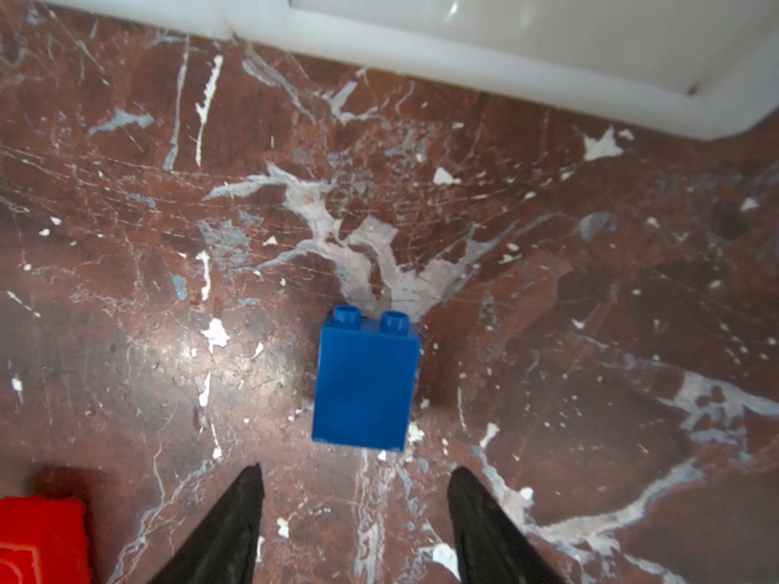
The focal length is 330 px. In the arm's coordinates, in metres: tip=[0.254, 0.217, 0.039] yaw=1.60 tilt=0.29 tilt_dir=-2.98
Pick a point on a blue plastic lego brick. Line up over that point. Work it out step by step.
Blue plastic lego brick: at (364, 385)
Spot straight below the gripper: (357, 446)
Gap right in the picture ≈ 0.003 m
Gap up in the picture ≈ 0.020 m
Picture right, in the arm's axes = (cos(yaw), sin(yaw)) = (cos(1.60), sin(1.60)) = (-0.029, 1.000)
Picture up, in the arm's axes = (-sin(yaw), cos(yaw)) = (-1.000, -0.029)
Move = gap right * picture right + gap up * picture up = 0.003 * (-0.029, 1.000) + 0.020 * (-1.000, -0.029) = (-0.020, 0.002) m
Goal = tip + move = (0.254, 0.217) + (-0.020, 0.002) = (0.234, 0.219) m
Distance to move = sqrt((-0.020)^2 + 0.002^2) = 0.02010 m
Lined up to begin with (within 0.02 m)? 0.02010 >= 0.02, so no
